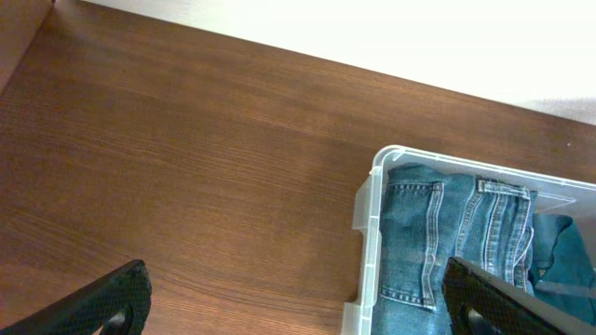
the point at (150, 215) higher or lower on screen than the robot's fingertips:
higher
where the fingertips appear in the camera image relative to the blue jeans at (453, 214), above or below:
below
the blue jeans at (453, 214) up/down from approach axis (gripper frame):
132mm down
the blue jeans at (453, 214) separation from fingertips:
317mm
